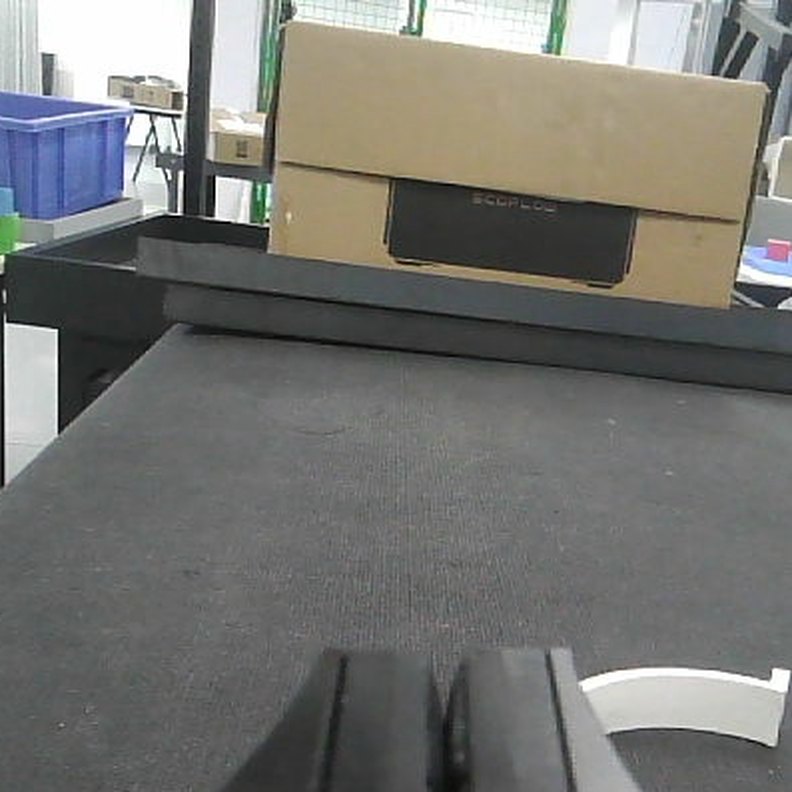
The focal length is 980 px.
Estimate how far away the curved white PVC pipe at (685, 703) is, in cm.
40.8
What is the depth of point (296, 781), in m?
0.086
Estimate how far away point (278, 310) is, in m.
0.941
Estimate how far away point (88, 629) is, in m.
0.432
